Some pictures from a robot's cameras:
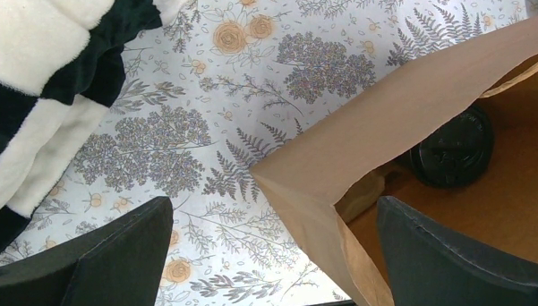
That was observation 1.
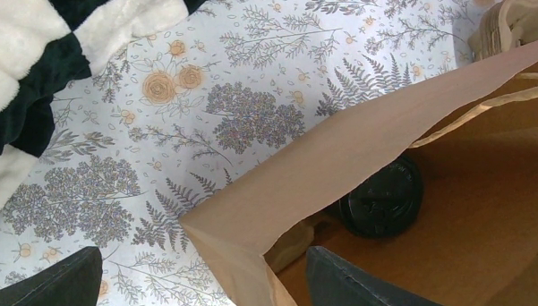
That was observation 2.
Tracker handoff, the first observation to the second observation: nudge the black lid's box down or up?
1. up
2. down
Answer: 2. down
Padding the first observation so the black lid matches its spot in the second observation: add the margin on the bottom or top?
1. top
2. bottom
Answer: 1. top
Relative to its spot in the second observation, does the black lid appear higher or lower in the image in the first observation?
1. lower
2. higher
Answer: 2. higher
